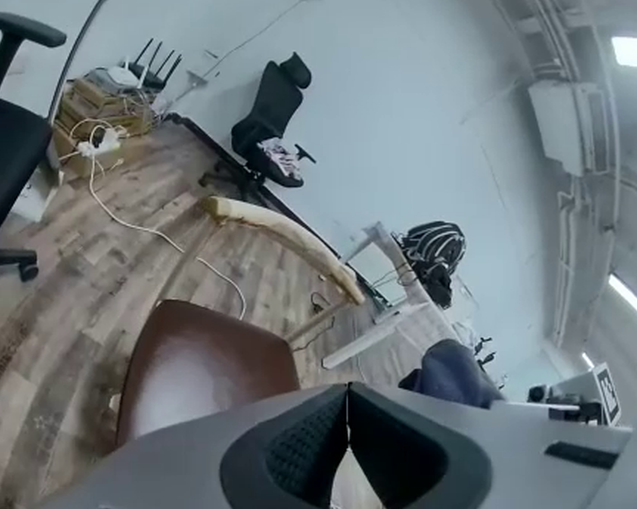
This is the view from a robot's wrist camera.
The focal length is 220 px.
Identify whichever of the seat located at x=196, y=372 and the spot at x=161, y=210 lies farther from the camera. Farther: the spot at x=161, y=210
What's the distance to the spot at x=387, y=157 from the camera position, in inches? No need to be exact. The camera is 82 inches from the spot at x=387, y=157.
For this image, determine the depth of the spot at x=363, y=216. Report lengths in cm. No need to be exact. It's 240 centimeters away.
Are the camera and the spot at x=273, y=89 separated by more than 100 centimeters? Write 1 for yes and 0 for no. 1
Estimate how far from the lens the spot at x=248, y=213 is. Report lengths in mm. Around 361 millimeters.
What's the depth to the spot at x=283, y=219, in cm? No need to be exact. It's roughly 42 centimeters from the lens.
